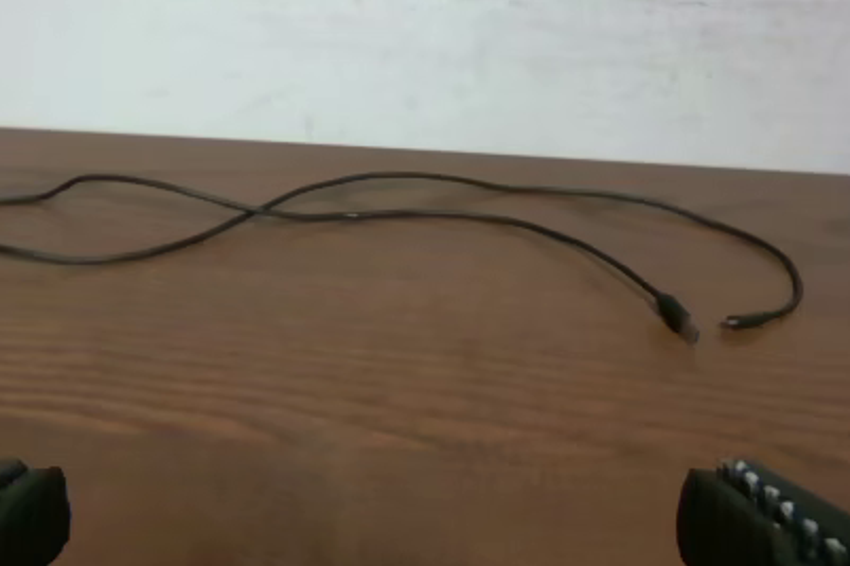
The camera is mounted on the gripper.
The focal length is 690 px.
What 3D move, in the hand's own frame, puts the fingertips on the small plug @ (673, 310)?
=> 6.8 inches right, 5.3 inches down, 11.0 inches forward
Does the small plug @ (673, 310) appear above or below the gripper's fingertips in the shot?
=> above
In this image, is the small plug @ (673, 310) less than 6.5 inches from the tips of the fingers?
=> no
